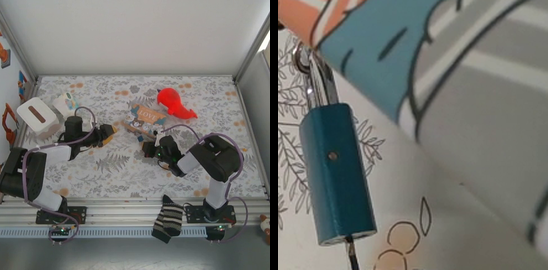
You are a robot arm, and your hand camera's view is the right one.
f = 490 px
- Check whether the distance from the camera to the surface at (360,246) exceeds 220 millimeters.
- no
- What's the z-distance of the surface at (303,249) from the camera?
- 135 millimeters, roughly.
- The surface at (305,216) vs the surface at (350,232), which is nearer the lens?
- That would be the surface at (350,232).
- Is the surface at (337,210) farther from the camera than the surface at (415,224)?
- no
- please estimate depth for the surface at (293,214)
- Looks like 143 millimeters.
